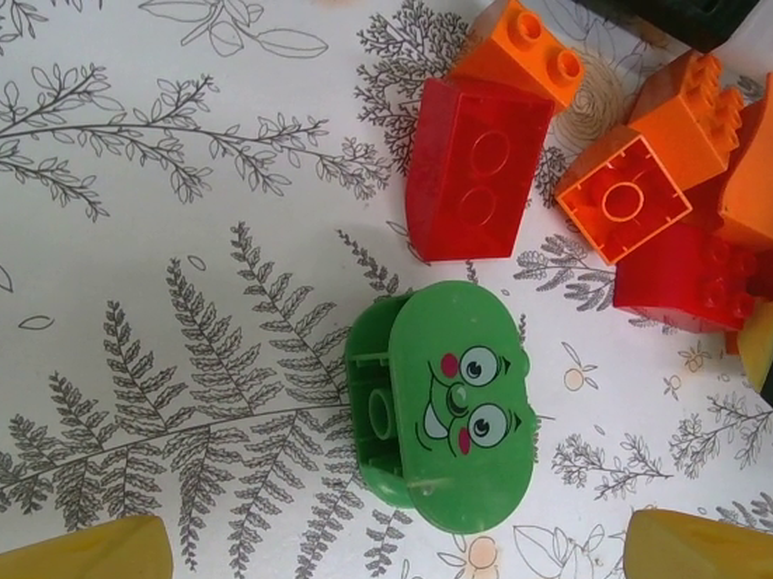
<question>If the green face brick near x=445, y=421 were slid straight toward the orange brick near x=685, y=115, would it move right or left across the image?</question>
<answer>Right</answer>
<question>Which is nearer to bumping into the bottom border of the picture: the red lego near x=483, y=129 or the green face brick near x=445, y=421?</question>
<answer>The green face brick</answer>
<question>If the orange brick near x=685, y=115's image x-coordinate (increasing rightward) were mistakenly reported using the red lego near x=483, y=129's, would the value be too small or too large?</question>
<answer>Too small</answer>
